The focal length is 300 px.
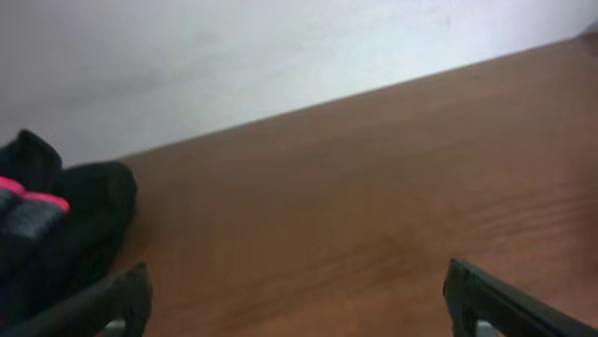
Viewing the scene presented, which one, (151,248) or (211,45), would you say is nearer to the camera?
(151,248)

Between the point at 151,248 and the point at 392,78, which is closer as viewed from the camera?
the point at 151,248

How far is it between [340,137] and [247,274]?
0.267m

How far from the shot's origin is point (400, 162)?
0.395 meters

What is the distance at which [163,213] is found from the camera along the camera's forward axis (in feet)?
1.323

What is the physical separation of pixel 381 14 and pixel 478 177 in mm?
359

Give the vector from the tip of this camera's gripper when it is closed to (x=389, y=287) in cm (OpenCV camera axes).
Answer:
(7.5, 6.6, 15.8)

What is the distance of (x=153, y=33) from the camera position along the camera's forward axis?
498 mm

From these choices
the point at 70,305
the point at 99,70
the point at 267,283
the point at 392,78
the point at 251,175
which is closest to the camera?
the point at 70,305

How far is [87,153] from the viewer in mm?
584

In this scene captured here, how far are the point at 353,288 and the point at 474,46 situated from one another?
0.584 metres

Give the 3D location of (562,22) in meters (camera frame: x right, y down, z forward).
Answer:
(0.539, -0.300, 0.618)

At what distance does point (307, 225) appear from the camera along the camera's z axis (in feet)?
1.093

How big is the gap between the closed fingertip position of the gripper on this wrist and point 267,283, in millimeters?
201

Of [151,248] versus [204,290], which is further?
[151,248]

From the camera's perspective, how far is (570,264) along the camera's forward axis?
23.8 cm

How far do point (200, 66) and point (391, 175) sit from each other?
0.383m

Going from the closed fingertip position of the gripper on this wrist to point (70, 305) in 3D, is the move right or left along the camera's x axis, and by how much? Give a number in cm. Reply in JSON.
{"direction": "left", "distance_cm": 5.0}

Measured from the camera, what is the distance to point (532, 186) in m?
0.314

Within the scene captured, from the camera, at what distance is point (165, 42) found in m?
0.509

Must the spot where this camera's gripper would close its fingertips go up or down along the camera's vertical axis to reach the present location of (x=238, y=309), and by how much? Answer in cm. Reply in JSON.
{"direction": "down", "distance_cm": 8.9}

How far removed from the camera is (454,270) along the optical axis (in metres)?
0.091

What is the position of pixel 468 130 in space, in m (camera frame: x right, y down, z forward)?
(0.236, -0.054, 0.423)

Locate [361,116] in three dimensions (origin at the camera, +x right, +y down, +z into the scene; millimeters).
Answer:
(105, -91, 526)

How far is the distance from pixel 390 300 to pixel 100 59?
0.565 metres

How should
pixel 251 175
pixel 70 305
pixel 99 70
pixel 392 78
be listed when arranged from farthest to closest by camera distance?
1. pixel 392 78
2. pixel 99 70
3. pixel 251 175
4. pixel 70 305

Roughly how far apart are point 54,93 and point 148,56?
0.176 meters
